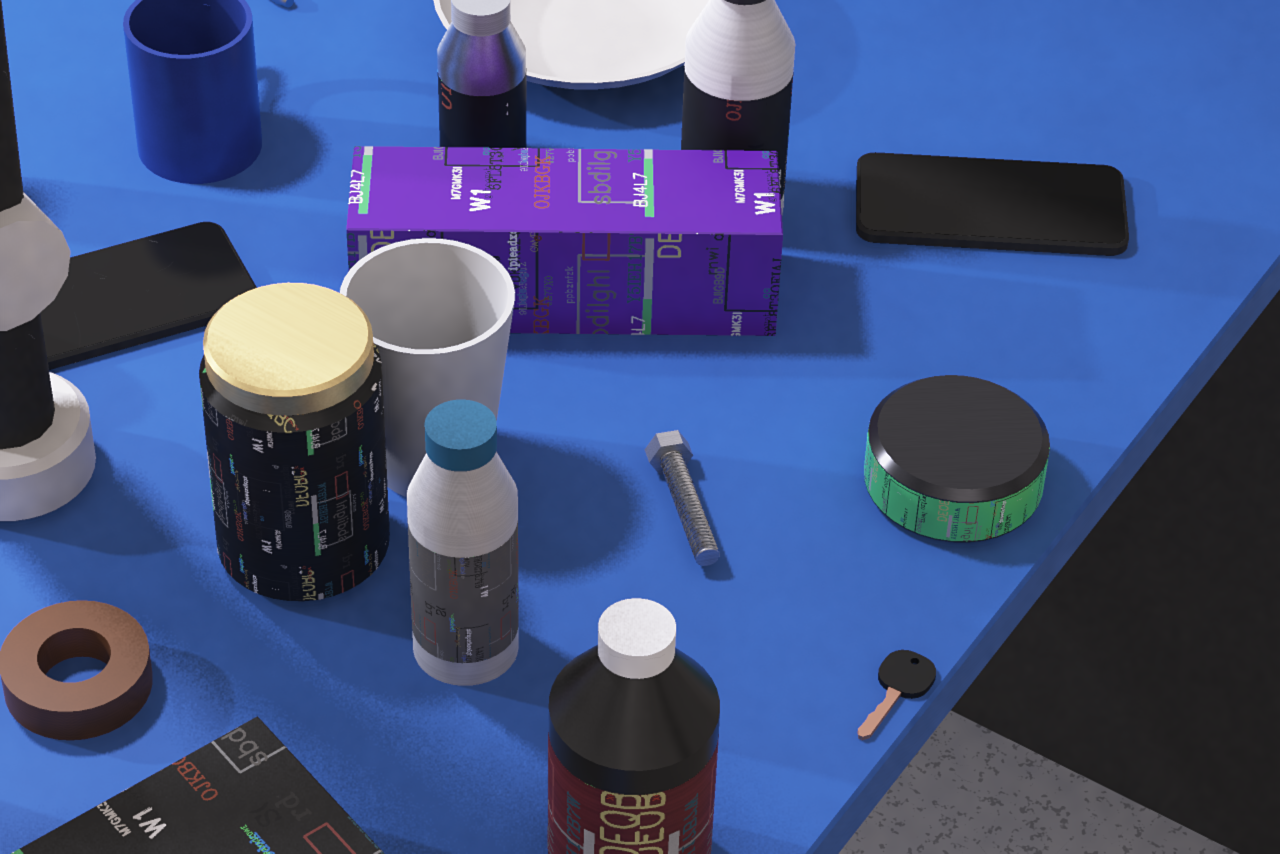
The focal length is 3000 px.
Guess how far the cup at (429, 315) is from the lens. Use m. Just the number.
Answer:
1.41
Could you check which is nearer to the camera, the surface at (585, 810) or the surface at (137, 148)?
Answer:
surface at (585, 810)
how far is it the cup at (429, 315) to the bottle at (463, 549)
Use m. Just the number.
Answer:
0.18
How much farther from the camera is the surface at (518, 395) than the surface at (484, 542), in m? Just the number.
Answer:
0.20
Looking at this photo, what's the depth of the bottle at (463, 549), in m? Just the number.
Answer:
1.27
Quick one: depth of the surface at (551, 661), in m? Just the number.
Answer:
1.34
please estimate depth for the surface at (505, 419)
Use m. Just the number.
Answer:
1.45
